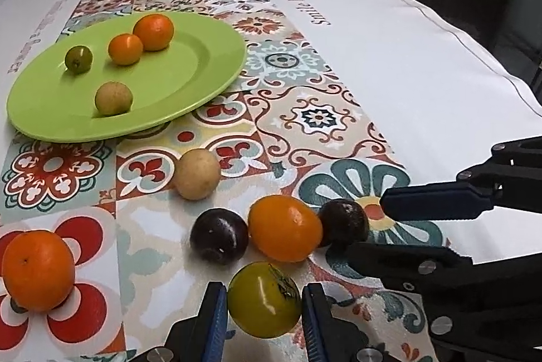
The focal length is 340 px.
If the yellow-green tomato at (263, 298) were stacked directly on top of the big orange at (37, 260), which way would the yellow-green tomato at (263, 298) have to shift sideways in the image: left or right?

left

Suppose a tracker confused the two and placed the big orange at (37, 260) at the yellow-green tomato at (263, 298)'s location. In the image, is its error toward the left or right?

right

